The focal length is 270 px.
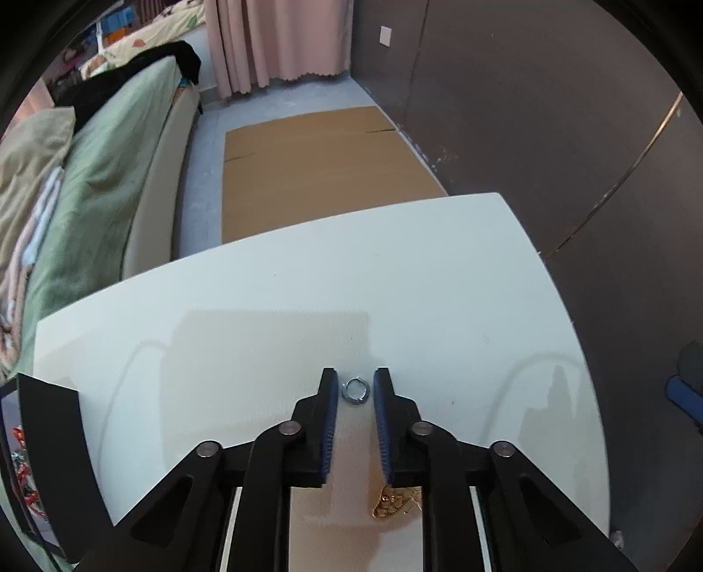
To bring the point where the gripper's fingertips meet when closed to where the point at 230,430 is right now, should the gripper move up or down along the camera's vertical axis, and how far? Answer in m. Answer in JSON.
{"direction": "down", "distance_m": 0.028}

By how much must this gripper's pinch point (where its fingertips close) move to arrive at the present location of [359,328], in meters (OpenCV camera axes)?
(0.003, -0.023, 0.007)

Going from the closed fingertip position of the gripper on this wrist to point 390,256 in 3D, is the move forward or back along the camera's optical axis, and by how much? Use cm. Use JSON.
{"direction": "forward", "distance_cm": 2.3}

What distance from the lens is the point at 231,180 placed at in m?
0.77

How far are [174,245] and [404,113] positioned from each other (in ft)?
3.02

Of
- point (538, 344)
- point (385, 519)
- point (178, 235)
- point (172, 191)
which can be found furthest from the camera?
point (178, 235)

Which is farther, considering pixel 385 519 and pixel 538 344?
pixel 538 344

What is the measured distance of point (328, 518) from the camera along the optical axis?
0.331 feet

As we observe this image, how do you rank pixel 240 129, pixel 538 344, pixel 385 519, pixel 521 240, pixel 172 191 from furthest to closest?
pixel 240 129 > pixel 172 191 > pixel 521 240 > pixel 538 344 > pixel 385 519

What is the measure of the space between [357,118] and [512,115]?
714 mm

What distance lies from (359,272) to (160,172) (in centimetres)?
68.5

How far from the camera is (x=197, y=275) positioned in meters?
0.14

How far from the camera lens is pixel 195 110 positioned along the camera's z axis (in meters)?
0.82

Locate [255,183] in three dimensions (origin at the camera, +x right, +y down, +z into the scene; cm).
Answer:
(-31.5, -39.0, 76.3)

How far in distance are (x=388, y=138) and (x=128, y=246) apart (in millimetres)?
912

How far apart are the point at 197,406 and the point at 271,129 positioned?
1.11 meters

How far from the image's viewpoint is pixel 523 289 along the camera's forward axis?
0.15 m

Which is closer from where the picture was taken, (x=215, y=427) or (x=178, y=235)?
(x=215, y=427)

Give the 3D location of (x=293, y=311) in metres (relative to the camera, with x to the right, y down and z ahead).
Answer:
(-0.031, 0.003, 0.140)

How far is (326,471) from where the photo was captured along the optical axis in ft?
0.21

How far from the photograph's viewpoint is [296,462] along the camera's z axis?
63 millimetres

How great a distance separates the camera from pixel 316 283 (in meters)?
0.15

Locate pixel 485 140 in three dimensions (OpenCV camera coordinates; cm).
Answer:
(32.9, -41.2, 52.5)

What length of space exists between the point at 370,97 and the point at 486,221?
1279 millimetres

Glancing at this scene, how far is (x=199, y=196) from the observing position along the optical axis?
742mm

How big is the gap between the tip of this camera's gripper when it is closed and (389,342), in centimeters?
2.5
